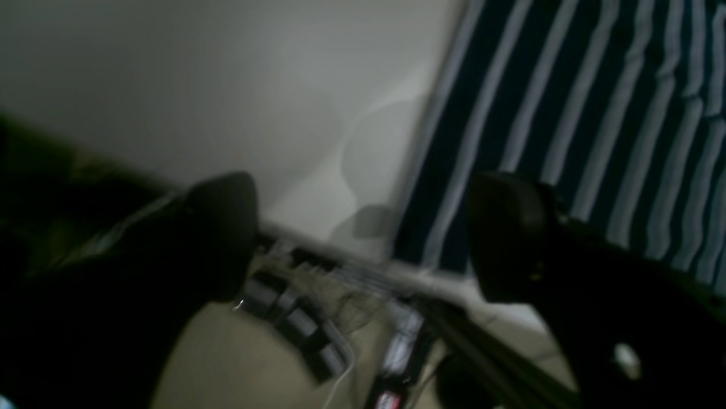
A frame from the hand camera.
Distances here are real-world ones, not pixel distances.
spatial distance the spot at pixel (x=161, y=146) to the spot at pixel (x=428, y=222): 0.133 m.
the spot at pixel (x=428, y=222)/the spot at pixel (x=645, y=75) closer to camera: The spot at pixel (x=428, y=222).
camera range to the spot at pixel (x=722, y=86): 0.201 m.
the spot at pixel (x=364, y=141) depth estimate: 0.154 m.
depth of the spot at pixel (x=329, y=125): 0.151 m.
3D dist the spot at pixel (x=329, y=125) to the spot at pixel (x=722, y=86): 0.265 m.
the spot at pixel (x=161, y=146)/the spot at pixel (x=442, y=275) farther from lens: The spot at pixel (x=442, y=275).
